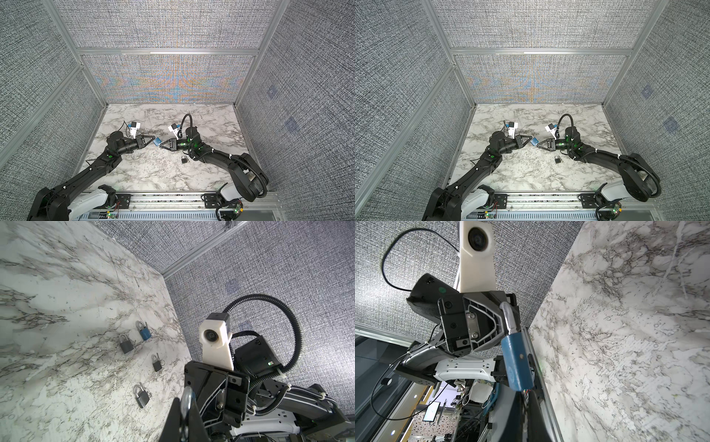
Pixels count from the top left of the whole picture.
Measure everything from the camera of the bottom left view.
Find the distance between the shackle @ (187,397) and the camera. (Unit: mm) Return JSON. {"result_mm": 85}
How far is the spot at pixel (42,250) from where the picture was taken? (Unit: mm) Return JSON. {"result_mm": 249}
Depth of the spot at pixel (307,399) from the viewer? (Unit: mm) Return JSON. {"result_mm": 297}
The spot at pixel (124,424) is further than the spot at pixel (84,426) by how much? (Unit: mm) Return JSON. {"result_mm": 58}
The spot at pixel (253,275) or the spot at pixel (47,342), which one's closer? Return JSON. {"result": "spot at pixel (47,342)"}
